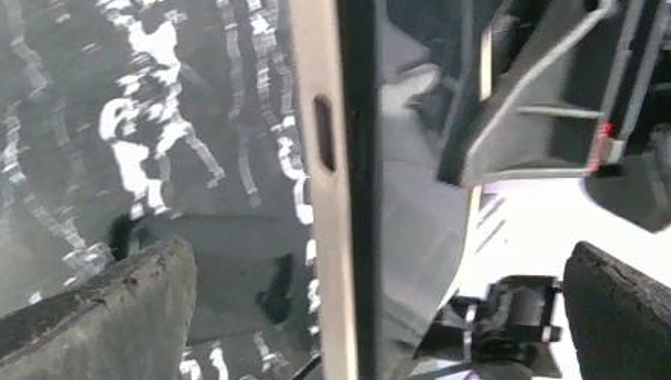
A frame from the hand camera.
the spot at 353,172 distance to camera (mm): 151
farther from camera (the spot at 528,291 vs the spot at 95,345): spot at 528,291
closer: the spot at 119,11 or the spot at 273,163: spot at 119,11
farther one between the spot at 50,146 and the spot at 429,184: spot at 50,146
